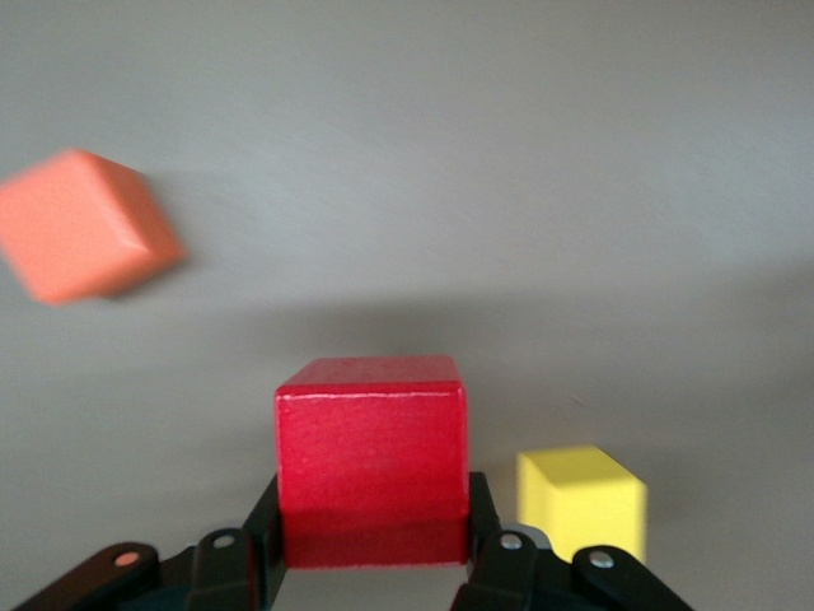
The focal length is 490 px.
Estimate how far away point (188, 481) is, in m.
0.267
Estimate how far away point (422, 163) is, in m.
0.264
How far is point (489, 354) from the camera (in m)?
0.281
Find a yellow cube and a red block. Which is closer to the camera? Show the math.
Yellow cube: at (578, 495), depth ≈ 24.9 cm
Red block: at (372, 429), depth ≈ 12.9 cm
Comparison: 12.9 < 24.9
Closer: red block
